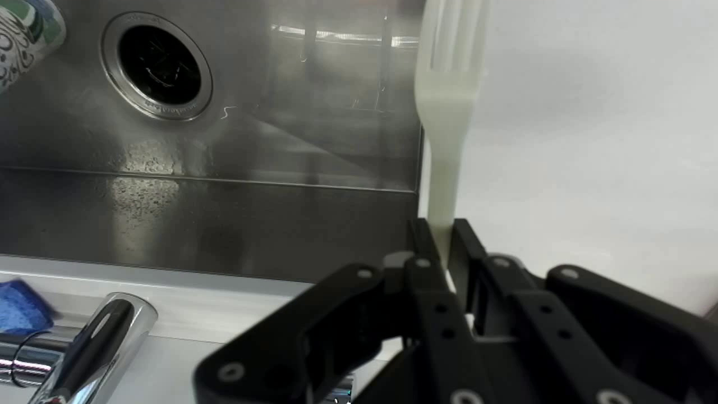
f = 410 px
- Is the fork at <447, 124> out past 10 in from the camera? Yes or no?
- no
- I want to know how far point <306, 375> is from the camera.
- 3.5 in or so.
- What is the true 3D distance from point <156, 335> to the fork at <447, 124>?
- Close to 16.4 in.
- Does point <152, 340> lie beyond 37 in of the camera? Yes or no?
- no
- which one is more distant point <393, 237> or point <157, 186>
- Point <157, 186> is further away.
